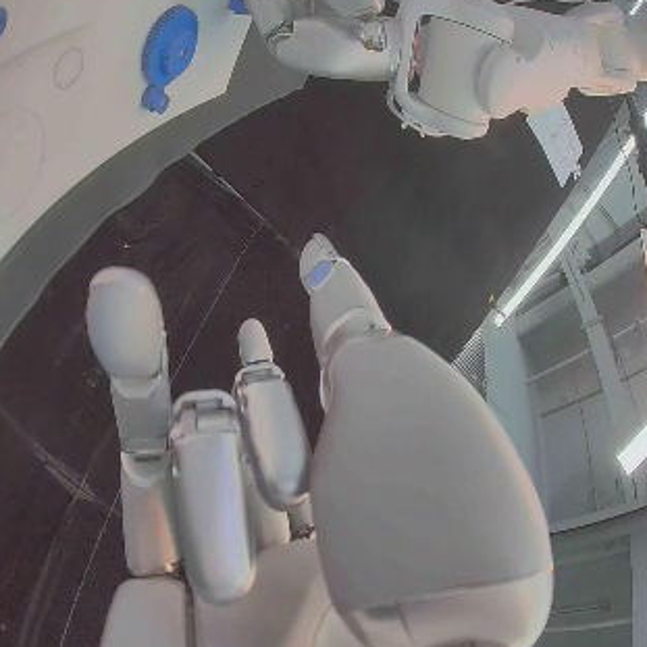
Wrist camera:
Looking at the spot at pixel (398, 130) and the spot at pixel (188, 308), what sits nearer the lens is the spot at pixel (188, 308).
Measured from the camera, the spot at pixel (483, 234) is 101.9 centimetres away.
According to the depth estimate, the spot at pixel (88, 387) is 55.3 centimetres from the camera.
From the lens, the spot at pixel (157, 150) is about 28.5 centimetres away.
